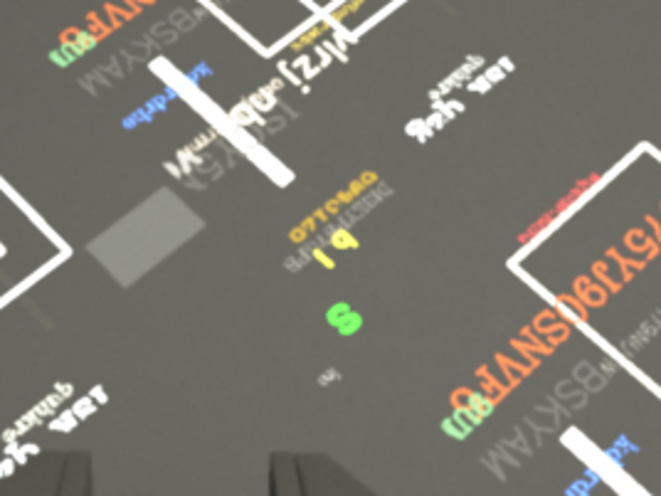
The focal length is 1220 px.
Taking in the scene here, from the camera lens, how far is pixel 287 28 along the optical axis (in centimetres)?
17.0

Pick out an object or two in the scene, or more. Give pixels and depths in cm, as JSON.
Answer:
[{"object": "book", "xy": [134, 215], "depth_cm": 15.3}]

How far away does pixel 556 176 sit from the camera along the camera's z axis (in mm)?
162

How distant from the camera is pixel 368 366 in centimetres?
14.6

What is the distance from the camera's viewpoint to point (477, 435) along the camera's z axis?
0.470 ft

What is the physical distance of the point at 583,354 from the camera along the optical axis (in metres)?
0.15

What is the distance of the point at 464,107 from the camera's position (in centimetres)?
16.6

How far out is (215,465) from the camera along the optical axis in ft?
0.45

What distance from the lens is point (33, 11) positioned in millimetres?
167

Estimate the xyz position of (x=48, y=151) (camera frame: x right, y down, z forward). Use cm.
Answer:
(-3.7, -1.3, 15.6)
